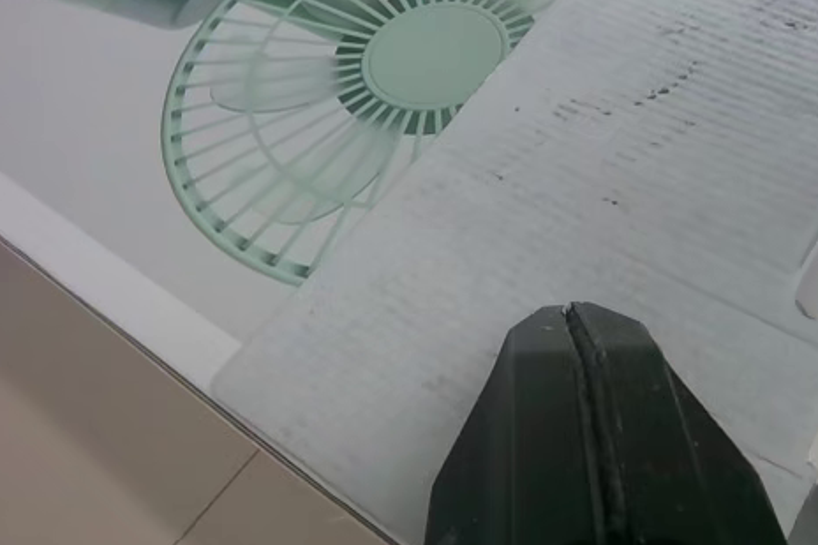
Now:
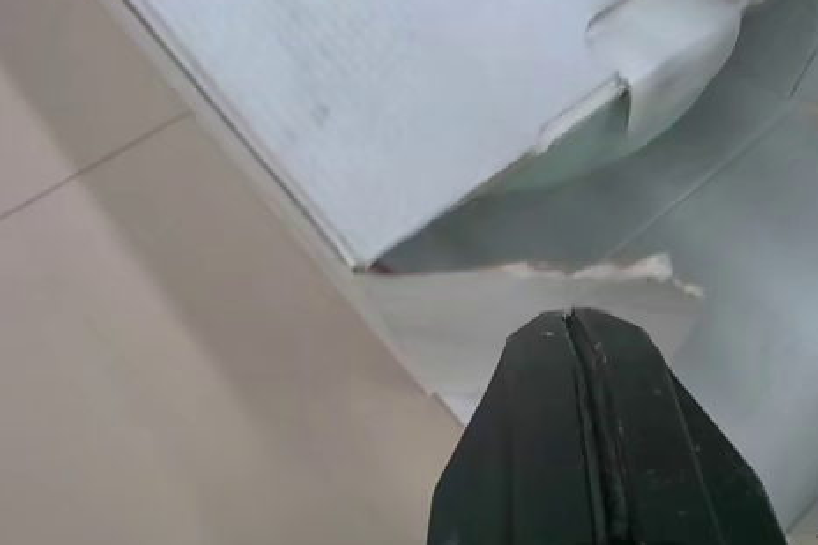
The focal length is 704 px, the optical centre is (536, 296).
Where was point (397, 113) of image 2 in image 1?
hidden
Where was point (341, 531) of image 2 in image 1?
out of view
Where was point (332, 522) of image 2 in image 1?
out of view
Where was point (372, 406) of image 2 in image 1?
out of view
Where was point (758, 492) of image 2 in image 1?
on the gripper
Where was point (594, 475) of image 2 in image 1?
on the gripper
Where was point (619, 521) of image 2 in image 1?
on the gripper
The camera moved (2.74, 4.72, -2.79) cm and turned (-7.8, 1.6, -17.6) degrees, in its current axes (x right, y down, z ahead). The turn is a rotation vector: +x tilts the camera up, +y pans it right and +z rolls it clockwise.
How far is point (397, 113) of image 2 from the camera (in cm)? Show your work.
In image 1: hidden, so can't triangulate
Estimated depth ≈ 12.0 cm
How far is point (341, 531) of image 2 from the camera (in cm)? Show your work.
In image 1: out of view, so can't triangulate
Estimated depth ≈ 16.8 cm
